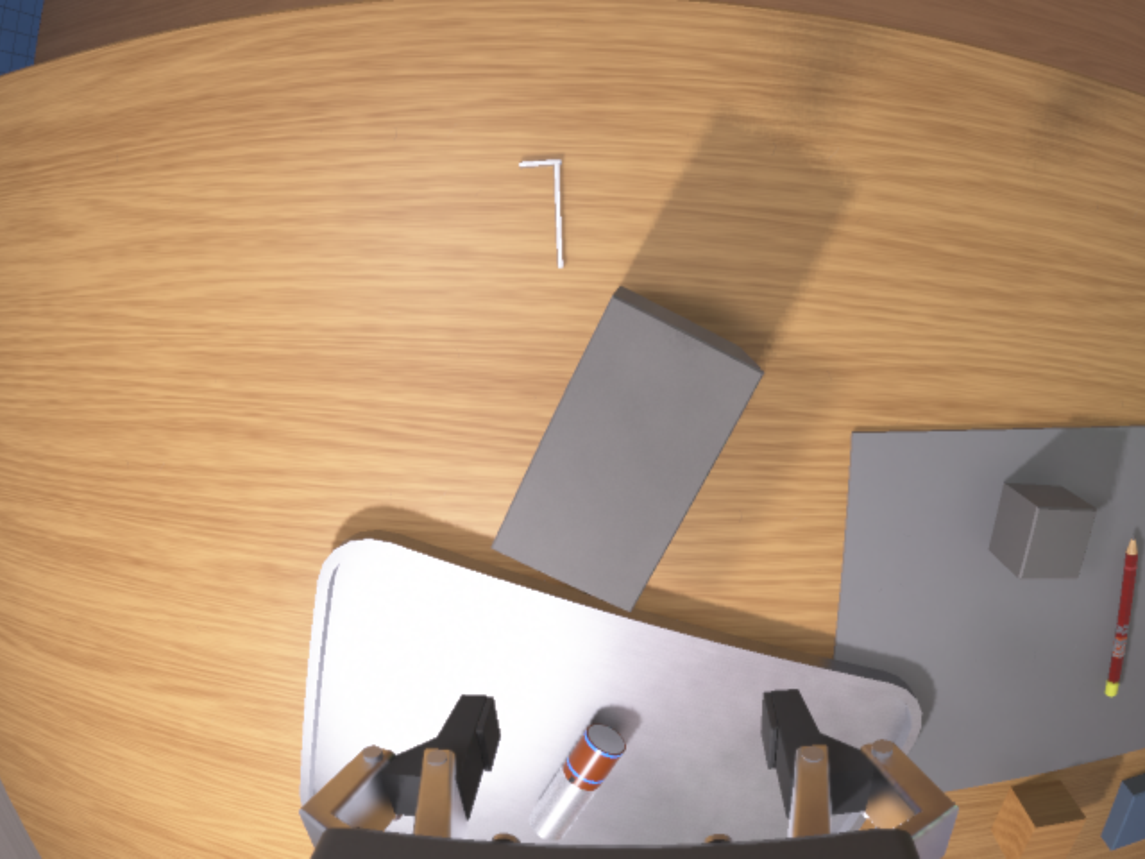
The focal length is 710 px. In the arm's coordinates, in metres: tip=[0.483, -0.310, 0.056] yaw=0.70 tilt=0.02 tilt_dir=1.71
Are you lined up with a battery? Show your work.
Battery: at (576, 781)
Going straight down, the gripper lands at: (633, 574)
Error right in the image ≈ -0.033 m
Error up in the image ≈ -0.128 m
Image right, in the arm's axes = (cos(yaw), sin(yaw)) = (cos(0.70), sin(0.70)) = (0.765, 0.644)
Image up, in the arm's axes = (-sin(yaw), cos(yaw)) = (-0.644, 0.765)
Move = error right × image right + error up × image up = -0.033 × (0.765, 0.644) + (-0.128) × (-0.644, 0.765) = (0.057, -0.119) m
Target = tip + move = (0.483, -0.310) + (0.057, -0.119) = (0.540, -0.429) m
Distance to move = √(0.057² + (-0.119)²) = 0.132 m
Lined up (within 0.02 m)? 0.132 ≥ 0.02, so no
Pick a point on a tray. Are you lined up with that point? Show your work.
Tray: at (562, 682)
Going straight down, the gripper lands at: (633, 574)
Error right in the image ≈ -0.038 m
Error up in the image ≈ -0.083 m
Image right, in the arm's axes = (cos(yaw), sin(yaw)) = (cos(0.70), sin(0.70)) = (0.765, 0.644)
Image up, in the arm's axes = (-sin(yaw), cos(yaw)) = (-0.644, 0.765)
Move = error right × image right + error up × image up = -0.038 × (0.765, 0.644) + (-0.083) × (-0.644, 0.765) = (0.024, -0.088) m
Target = tip + move = (0.483, -0.310) + (0.024, -0.088) = (0.507, -0.398) m
Distance to move = √(0.024² + (-0.088)²) = 0.091 m
Lined up (within 0.02 m)? 0.091 ≥ 0.02, so no
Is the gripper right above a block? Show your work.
Block: at (1042, 530)
Going straight down, the gripper lands at: (633, 574)
Error right in the image ≈ 0.170 m
Error up in the image ≈ -0.005 m (as if seen from straight overhead; perspective puts the point's pixel above the landing spot)
Image right, in the arm's axes = (cos(yaw), sin(yaw)) = (cos(0.70), sin(0.70)) = (0.765, 0.644)
Image up, in the arm's axes = (-sin(yaw), cos(yaw)) = (-0.644, 0.765)
Move = error right × image right + error up × image up = 0.170 × (0.765, 0.644) + (-0.005) × (-0.644, 0.765) = (0.133, 0.106) m
Target = tip + move = (0.483, -0.310) + (0.133, 0.106) = (0.616, -0.204) m
Distance to move = √(0.133² + 0.106²) = 0.170 m
Lined up (within 0.02 m)? 0.170 ≥ 0.02, so no
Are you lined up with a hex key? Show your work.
Hex key: at (557, 201)
Going straight down, the gripper lands at: (633, 574)
Error right in the image ≈ -0.027 m
Error up in the image ≈ 0.128 m
Image right, in the arm's axes = (cos(yaw), sin(yaw)) = (cos(0.70), sin(0.70)) = (0.765, 0.644)
Image up, in the arm's axes = (-sin(yaw), cos(yaw)) = (-0.644, 0.765)
Move = error right × image right + error up × image up = -0.027 × (0.765, 0.644) + 0.128 × (-0.644, 0.765) = (-0.103, 0.081) m
Target = tip + move = (0.483, -0.310) + (-0.103, 0.081) = (0.380, -0.229) m
Distance to move = √((-0.103)² + 0.081²) = 0.131 m
Lined up (within 0.02 m)? 0.131 ≥ 0.02, so no
